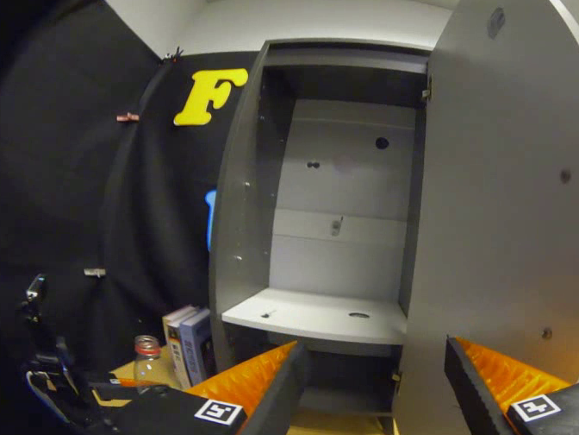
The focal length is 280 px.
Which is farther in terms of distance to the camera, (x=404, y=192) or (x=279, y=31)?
(x=279, y=31)

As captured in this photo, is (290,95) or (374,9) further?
(374,9)

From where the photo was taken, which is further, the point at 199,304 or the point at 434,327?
the point at 199,304

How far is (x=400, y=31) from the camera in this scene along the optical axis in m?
1.022

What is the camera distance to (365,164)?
2.238 feet

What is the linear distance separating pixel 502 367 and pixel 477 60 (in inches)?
13.39

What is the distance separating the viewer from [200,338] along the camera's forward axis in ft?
2.046

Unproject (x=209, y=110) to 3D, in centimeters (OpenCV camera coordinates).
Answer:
(-34.3, -46.1, 99.8)

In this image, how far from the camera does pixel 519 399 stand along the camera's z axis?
5.2cm

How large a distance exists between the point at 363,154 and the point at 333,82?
0.230m

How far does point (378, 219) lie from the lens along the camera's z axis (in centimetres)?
66.6

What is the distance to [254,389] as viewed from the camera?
0.320ft

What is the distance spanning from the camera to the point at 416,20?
3.338ft

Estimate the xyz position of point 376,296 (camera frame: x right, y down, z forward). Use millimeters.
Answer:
(216, 233, 657)

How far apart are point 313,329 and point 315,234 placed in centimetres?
30.1

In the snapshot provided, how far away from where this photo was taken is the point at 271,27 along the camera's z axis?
1100 millimetres

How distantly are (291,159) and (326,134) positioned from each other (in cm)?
12.2
